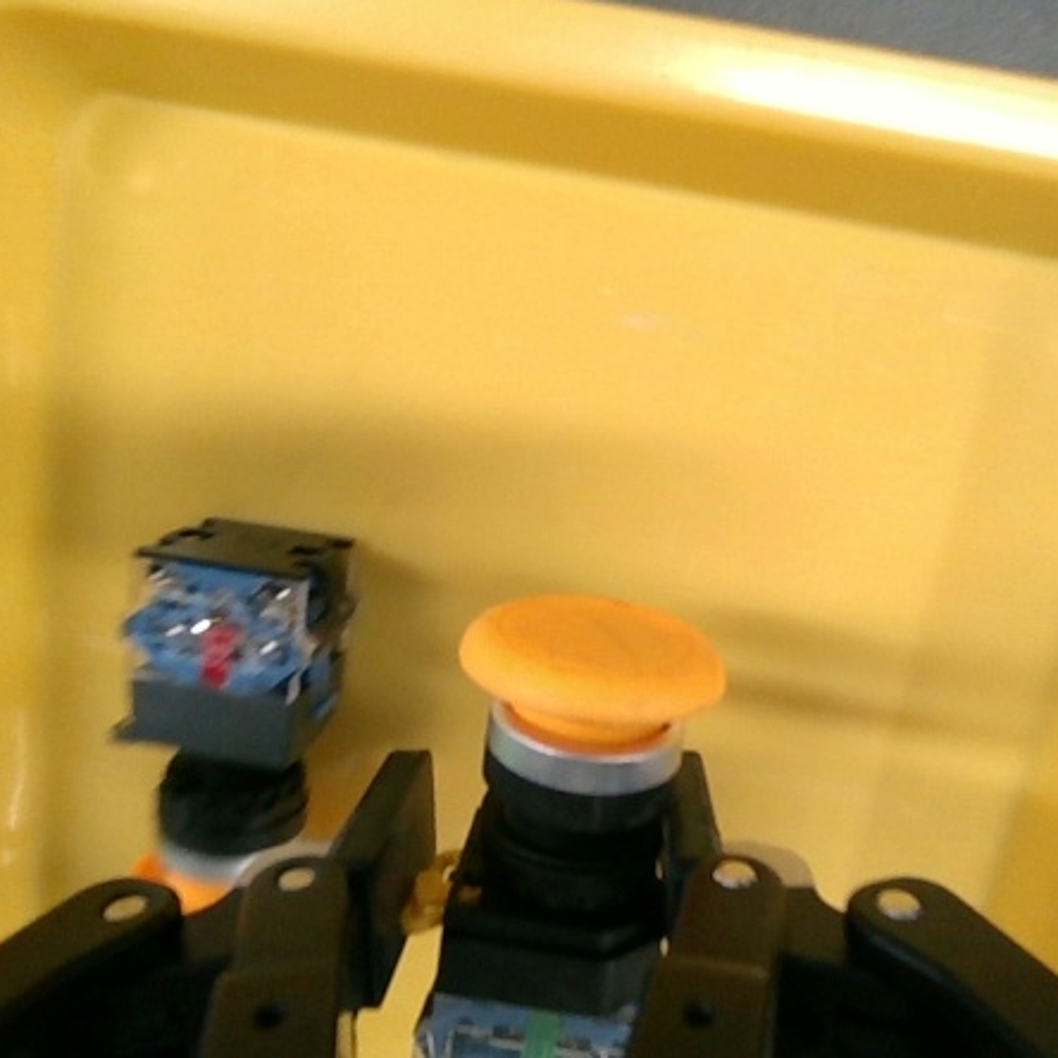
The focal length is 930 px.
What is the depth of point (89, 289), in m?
0.186
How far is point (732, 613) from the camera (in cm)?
19.5
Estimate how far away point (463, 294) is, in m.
0.184
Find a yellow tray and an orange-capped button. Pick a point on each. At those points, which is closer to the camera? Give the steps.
Yellow tray: at (935, 341), depth ≈ 18.1 cm
Orange-capped button: at (592, 658), depth ≈ 13.3 cm
Comparison: 13.3 < 18.1
Closer: orange-capped button
